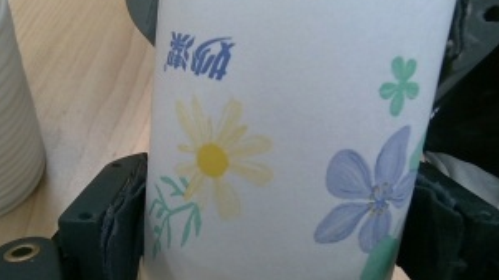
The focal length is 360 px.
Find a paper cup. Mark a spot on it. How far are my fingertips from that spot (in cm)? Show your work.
Where the fingertips would meet: pixel (259, 180), depth: about 11.2 cm
Paper cup: pixel (299, 57), depth: about 4.9 cm
Ahead = object depth - fingertip depth = 4.9 - 11.2 = -6.3 cm
Right of the fingertips: about 0.0 cm
Down from the fingertips: about -1.8 cm
Total distance = sqrt(ahead^2 + right^2 + down^2) = sqrt((-6.3)^2 + 0.0^2 + (-1.8)^2) = 6.6 cm
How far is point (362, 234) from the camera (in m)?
0.061
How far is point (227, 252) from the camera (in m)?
0.060
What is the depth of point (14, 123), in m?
0.146
